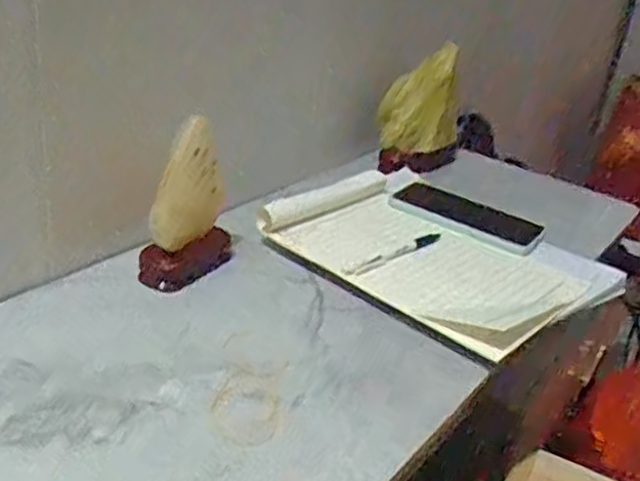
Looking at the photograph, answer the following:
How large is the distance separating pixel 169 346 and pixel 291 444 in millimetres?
145

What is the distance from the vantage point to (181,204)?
2.064 ft

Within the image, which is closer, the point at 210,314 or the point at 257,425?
the point at 257,425

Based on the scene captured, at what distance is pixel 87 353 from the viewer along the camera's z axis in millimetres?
537

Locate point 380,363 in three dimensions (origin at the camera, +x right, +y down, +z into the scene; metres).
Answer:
(0.048, 0.097, 0.567)

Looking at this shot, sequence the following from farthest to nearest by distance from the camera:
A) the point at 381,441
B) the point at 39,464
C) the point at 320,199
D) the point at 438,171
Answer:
the point at 438,171 → the point at 320,199 → the point at 381,441 → the point at 39,464

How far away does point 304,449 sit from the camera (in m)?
0.466

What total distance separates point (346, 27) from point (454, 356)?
420mm

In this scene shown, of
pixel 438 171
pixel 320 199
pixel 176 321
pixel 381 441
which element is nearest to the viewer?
pixel 381 441

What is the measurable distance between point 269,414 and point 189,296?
6.83 inches

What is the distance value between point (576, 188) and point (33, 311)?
0.742 metres

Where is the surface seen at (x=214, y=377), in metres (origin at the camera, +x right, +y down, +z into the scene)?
(-0.077, 0.100, 0.522)

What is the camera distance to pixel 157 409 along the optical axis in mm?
485

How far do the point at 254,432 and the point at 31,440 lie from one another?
0.463ft

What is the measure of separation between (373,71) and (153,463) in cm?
58.6

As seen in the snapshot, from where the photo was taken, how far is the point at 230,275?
65.7 cm

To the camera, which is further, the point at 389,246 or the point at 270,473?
the point at 389,246

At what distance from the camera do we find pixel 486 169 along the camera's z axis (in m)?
1.018

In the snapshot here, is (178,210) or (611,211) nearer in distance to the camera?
(178,210)

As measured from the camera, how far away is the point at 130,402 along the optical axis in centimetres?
48.8

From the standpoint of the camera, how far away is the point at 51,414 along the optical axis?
18.51 inches

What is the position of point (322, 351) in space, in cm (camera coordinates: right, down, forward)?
(0.2, 8.8, 57.1)

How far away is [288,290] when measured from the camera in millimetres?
658
